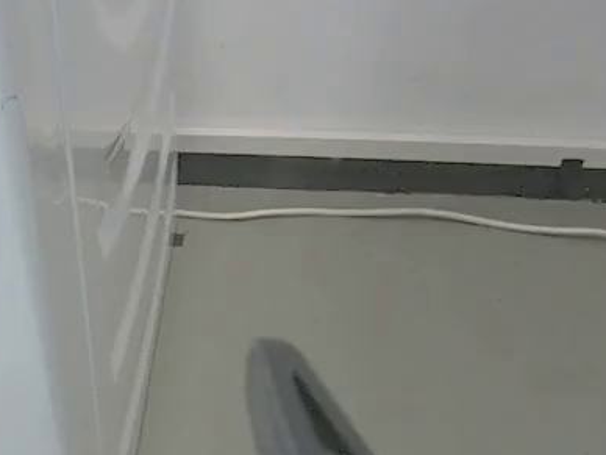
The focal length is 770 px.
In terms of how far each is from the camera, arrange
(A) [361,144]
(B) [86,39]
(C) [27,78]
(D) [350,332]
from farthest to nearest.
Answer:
(A) [361,144] → (D) [350,332] → (B) [86,39] → (C) [27,78]

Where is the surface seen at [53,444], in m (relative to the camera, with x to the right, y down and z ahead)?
(-0.107, 0.096, 0.319)

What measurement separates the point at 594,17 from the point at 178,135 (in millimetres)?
388

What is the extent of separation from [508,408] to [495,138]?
0.287 metres

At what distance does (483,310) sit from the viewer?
781 millimetres

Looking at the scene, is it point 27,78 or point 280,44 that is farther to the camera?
point 280,44

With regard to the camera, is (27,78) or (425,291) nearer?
(27,78)

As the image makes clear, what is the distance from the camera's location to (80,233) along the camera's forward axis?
1.065ft

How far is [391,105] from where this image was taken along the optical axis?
0.829 metres

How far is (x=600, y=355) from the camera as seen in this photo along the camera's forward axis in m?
0.749

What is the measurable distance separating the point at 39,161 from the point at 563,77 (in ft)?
2.173

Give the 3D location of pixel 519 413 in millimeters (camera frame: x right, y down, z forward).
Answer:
(171, 154, 690)

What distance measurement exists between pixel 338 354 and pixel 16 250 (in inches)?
19.63

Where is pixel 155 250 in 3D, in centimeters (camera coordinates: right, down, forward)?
(-12.6, 1.8, 66.4)

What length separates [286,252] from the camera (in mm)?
825

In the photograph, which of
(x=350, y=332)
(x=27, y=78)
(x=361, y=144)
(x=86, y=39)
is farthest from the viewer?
(x=361, y=144)

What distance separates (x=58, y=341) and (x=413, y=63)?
582 mm

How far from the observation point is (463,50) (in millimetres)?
798

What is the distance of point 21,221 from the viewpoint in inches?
9.56

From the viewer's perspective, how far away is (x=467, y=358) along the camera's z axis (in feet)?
2.401

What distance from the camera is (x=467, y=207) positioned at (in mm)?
876

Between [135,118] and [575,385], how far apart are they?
45.4 centimetres
